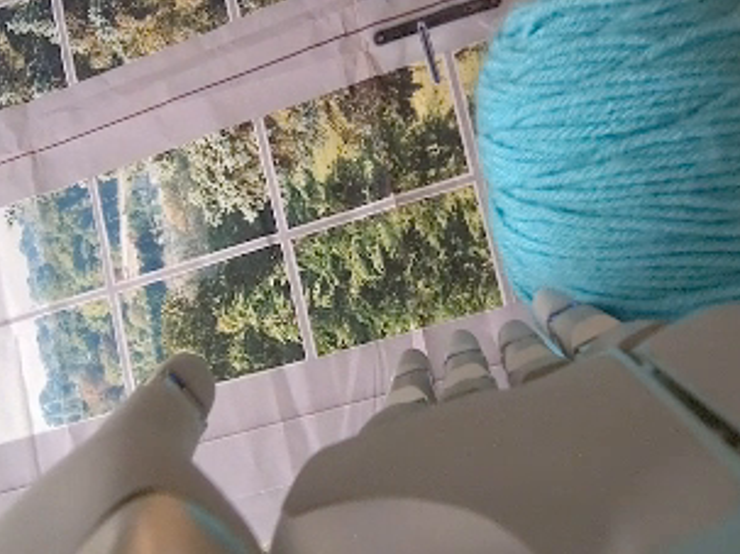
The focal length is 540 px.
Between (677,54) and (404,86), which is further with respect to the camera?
(404,86)

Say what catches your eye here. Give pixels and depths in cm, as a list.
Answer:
- wool (665, 125): 14.9 cm

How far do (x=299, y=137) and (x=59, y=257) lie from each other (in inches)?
11.49

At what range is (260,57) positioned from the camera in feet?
1.818

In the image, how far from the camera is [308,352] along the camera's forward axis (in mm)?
544

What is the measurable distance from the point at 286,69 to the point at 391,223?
0.182 m

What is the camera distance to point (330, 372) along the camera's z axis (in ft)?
1.772

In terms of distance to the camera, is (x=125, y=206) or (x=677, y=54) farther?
(x=125, y=206)

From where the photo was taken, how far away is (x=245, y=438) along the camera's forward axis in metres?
0.550

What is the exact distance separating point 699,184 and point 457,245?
374 millimetres

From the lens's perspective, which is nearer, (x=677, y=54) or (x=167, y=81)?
(x=677, y=54)

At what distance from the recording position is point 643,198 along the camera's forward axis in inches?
6.08

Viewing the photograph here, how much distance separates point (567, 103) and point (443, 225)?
14.43 inches

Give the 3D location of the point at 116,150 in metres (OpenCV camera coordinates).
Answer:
(-0.276, -0.128, 0.583)

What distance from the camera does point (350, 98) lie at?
1.766 ft

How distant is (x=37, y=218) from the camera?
595mm

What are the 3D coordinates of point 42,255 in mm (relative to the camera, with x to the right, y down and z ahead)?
(-360, -23, 593)

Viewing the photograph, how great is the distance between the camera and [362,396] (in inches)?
21.07
